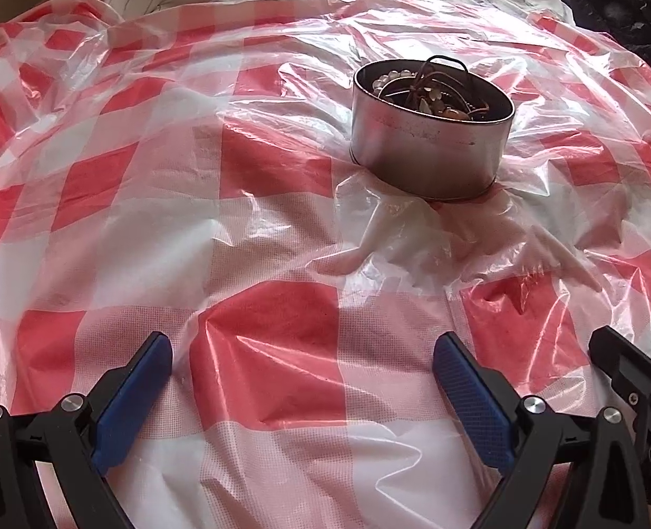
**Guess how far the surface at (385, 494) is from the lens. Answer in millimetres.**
77 mm.

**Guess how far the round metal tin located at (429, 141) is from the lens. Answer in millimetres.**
141 mm.

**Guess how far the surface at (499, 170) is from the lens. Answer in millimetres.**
176 mm.

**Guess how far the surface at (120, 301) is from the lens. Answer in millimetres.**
115 mm.

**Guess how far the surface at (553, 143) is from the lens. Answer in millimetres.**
180 mm.

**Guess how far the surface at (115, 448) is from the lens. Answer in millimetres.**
60 mm.

